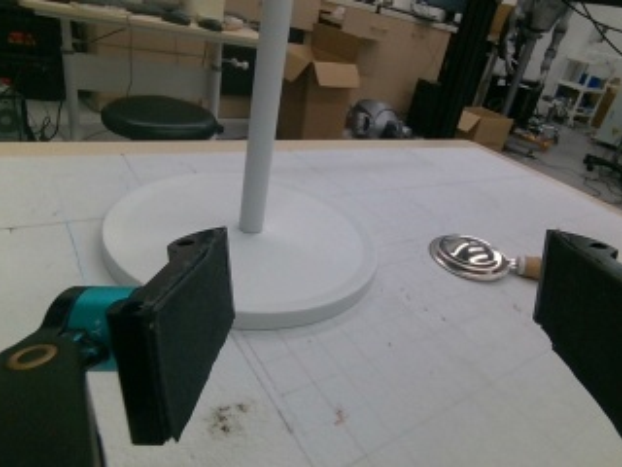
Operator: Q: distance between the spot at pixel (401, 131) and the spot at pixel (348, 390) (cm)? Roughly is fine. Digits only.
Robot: 256
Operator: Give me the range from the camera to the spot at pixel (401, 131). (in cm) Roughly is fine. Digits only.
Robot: 262
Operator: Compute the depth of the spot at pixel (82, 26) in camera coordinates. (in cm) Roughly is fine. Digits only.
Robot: 188
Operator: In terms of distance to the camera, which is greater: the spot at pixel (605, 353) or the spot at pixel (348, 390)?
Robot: spot at pixel (348, 390)
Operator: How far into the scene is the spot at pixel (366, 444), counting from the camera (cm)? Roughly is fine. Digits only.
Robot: 20
